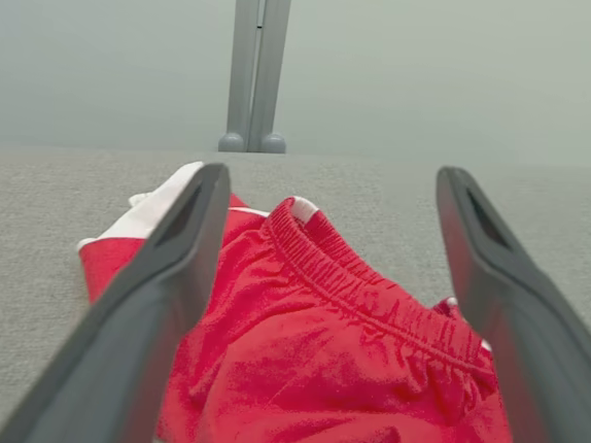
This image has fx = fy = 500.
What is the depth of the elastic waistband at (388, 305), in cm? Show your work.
Physical span ≈ 12.3 cm
Edges: (269, 214), (471, 369)
Span in the image = √((471 - 269)² + (369 - 214)²) = 255 px
Depth = focal length × physical span / span in the image = 500 × 12.3 / 255 = 24.1 cm
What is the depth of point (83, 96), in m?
0.716
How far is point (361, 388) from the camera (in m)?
0.196
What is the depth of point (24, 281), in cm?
28.2
